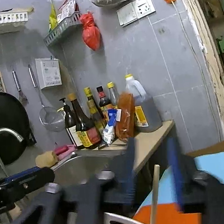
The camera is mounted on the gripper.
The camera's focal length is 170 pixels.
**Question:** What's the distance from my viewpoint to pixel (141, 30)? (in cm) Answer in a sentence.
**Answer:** The camera is 66.5 cm from pixel (141, 30).

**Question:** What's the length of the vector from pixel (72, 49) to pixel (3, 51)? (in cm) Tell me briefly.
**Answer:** About 41.1 cm apart.

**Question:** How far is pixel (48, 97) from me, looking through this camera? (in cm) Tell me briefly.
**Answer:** About 90.4 cm from the camera.

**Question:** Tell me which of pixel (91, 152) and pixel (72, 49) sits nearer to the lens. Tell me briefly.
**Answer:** Closer: pixel (91, 152)

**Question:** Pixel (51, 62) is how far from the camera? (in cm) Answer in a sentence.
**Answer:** That's 86.7 cm.

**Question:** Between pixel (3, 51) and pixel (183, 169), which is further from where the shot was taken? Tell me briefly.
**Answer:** Pixel (3, 51), I'd say.

